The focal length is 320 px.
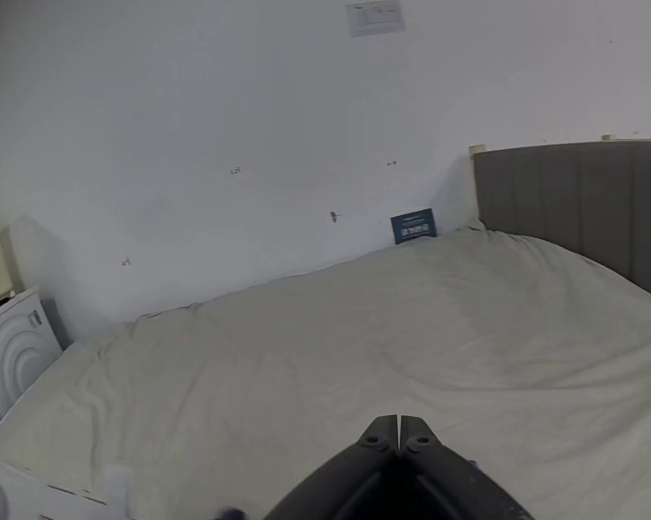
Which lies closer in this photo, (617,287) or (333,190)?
(617,287)

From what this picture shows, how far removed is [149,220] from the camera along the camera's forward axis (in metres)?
1.285

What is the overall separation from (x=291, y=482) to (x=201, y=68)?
55.12 inches

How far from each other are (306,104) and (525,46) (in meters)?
1.026

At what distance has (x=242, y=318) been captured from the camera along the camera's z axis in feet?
3.090

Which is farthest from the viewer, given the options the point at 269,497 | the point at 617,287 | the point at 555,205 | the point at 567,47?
the point at 567,47

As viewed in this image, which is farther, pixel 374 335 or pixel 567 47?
pixel 567 47

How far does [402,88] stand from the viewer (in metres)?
1.144

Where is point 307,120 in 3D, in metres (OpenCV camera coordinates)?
(-0.089, -0.538, 1.188)

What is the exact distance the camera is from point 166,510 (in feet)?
1.077

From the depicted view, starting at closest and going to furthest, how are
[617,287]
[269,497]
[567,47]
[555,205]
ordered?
[269,497] → [617,287] → [555,205] → [567,47]

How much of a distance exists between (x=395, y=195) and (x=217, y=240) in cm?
74.8

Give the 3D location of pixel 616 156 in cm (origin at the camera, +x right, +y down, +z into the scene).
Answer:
(51.3, -20.8, 39.6)

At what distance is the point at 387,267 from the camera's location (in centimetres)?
100.2

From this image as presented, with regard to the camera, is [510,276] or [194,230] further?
[194,230]

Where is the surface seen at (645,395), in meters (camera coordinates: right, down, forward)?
(0.379, 0.167, 0.227)

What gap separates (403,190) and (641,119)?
5.001 feet

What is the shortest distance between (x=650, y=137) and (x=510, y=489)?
2110mm

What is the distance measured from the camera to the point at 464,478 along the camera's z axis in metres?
0.060

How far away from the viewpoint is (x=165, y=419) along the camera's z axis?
1.751ft

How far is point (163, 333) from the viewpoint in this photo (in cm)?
102.9

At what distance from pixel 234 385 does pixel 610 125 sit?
195.3cm

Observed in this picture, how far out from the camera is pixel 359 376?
0.508 meters
